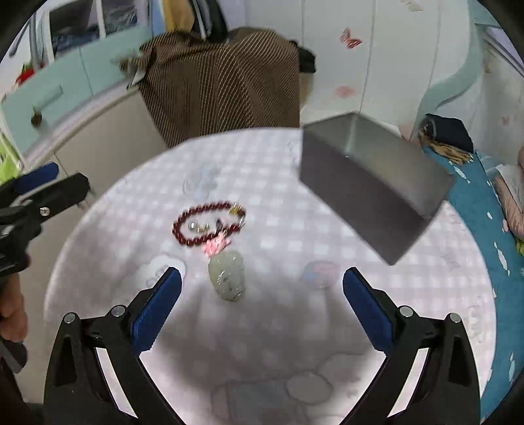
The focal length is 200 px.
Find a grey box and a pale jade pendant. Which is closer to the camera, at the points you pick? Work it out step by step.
Grey box: pixel (375, 179), depth ≈ 13.1 cm
Pale jade pendant: pixel (226, 264), depth ≈ 16.1 cm
Comparison: 13.1 < 16.1
Closer to the camera: grey box
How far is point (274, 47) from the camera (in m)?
0.576
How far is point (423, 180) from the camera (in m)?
0.165
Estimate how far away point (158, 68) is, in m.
0.544
